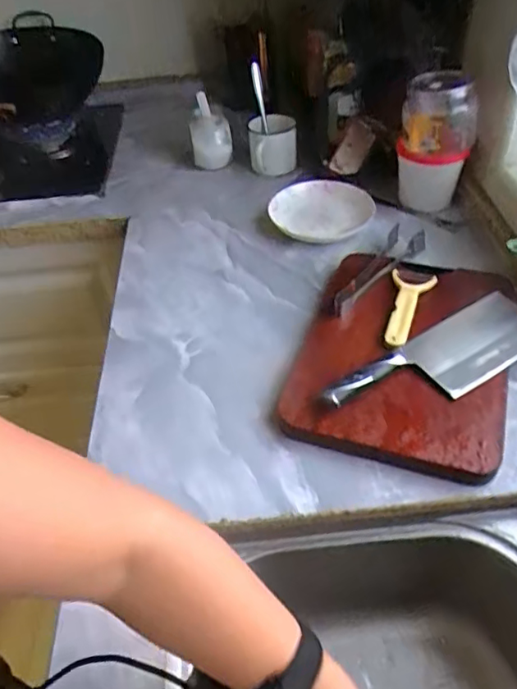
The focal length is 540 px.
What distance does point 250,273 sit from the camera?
847mm

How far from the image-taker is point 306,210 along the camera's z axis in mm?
950

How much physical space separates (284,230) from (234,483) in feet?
1.504

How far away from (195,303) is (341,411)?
30.7 centimetres

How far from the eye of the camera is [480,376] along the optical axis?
638mm

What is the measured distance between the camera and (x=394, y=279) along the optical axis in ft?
2.505

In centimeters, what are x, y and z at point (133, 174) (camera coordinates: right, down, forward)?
(-26.0, -35.4, 113.2)

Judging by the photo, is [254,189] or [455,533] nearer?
[455,533]

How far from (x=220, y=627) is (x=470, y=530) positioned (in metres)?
0.317

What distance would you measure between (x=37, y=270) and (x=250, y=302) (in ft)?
1.750

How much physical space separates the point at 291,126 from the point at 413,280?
46.7cm

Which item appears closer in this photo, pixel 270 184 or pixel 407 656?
pixel 407 656

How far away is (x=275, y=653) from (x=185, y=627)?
0.065 m

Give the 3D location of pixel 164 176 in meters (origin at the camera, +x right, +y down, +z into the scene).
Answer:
(-0.195, -0.348, 1.131)

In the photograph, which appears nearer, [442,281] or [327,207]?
[442,281]

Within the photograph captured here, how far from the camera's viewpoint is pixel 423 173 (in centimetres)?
90.9

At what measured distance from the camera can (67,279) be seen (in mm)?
1128

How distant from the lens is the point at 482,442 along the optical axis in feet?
1.887

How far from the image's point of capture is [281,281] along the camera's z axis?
0.854 meters

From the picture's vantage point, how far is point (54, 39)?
5.018 ft

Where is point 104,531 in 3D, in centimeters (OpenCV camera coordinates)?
(-8.9, 10.9, 31.5)

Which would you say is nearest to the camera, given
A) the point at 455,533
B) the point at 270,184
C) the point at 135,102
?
the point at 455,533

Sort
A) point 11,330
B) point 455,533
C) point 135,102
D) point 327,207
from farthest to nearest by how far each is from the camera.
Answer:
point 135,102, point 11,330, point 327,207, point 455,533
